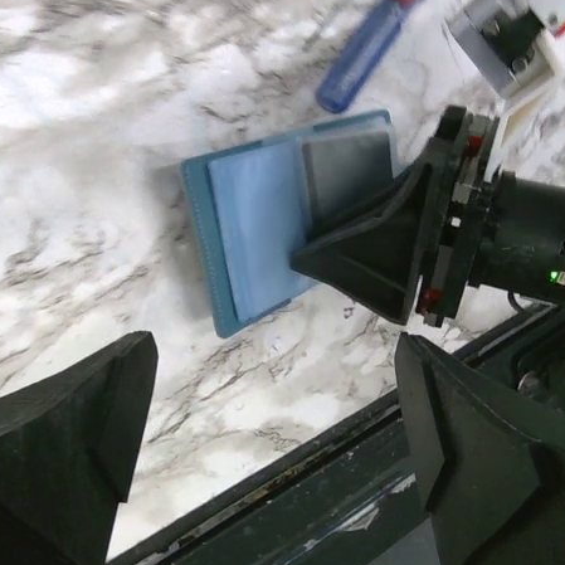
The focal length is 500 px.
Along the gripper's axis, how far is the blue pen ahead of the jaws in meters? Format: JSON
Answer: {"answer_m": 0.215}
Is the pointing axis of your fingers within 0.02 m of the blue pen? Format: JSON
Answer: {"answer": false}
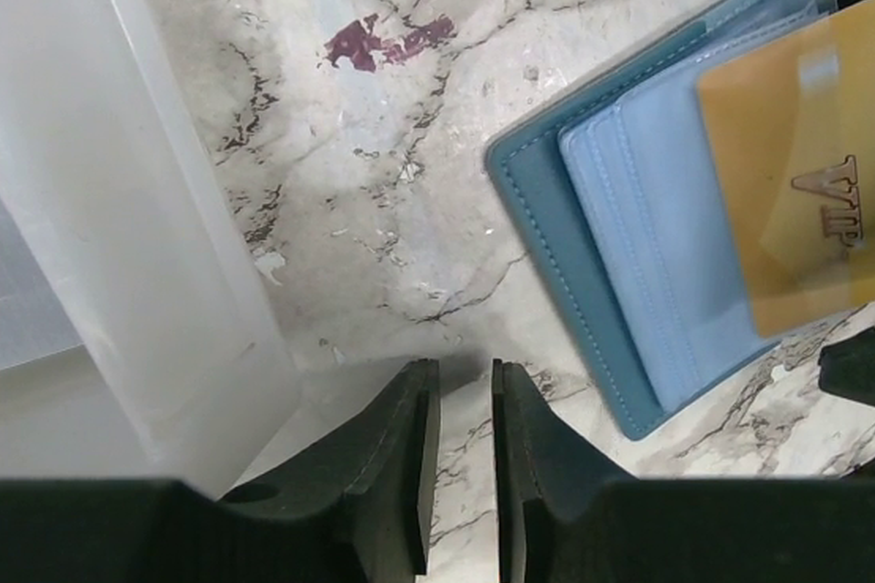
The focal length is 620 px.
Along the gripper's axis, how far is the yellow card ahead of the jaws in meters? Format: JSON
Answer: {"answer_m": 0.042}
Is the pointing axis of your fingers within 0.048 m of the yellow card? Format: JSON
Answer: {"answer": false}
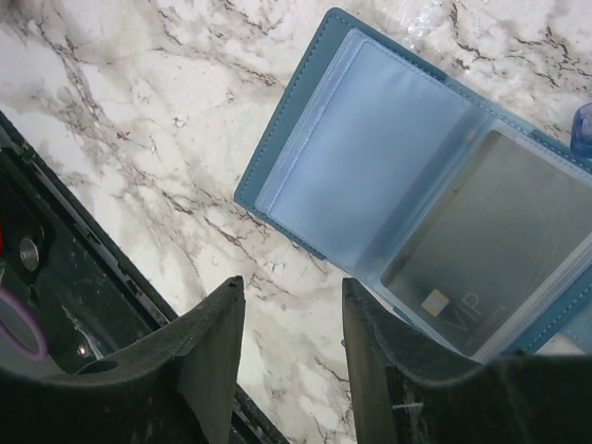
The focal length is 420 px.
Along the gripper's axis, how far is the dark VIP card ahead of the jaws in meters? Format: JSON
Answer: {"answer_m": 0.031}
